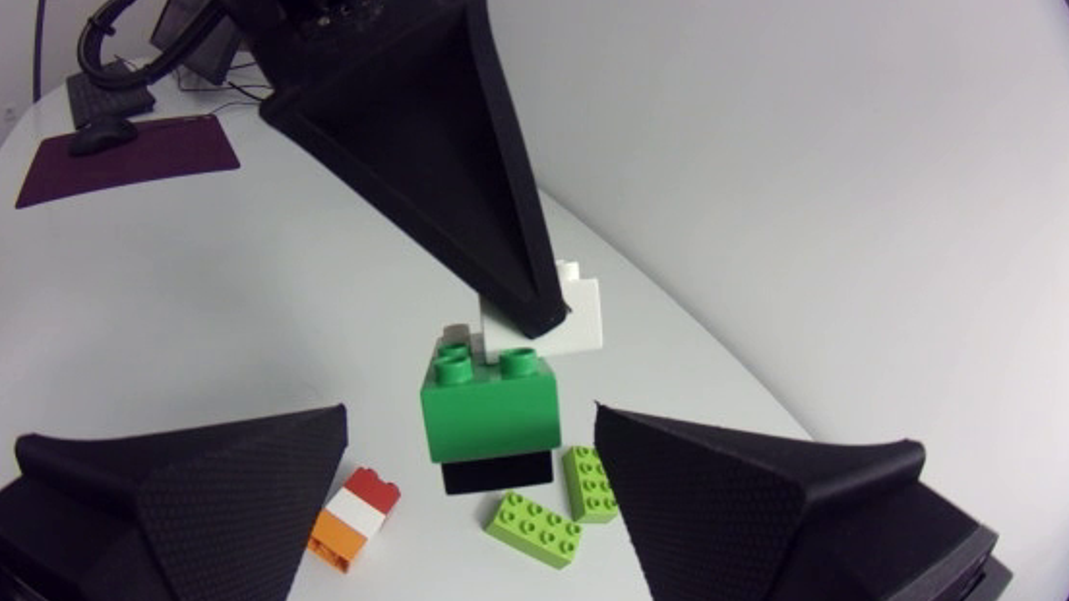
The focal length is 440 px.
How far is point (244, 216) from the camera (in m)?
0.456
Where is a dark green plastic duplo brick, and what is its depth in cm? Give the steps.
Position in the image: (487, 402)
Edges: (423, 405), (556, 392)
Size in pixels = sqrt((556 - 423)**2 + (405 - 392)**2) = 134 px
Physical size ~ 3.1 cm
Depth = focal length * physical size / size in pixels = 440 * 3.1 / 134 = 10.2 cm
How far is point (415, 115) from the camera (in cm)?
8.6
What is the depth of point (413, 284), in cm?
46.6
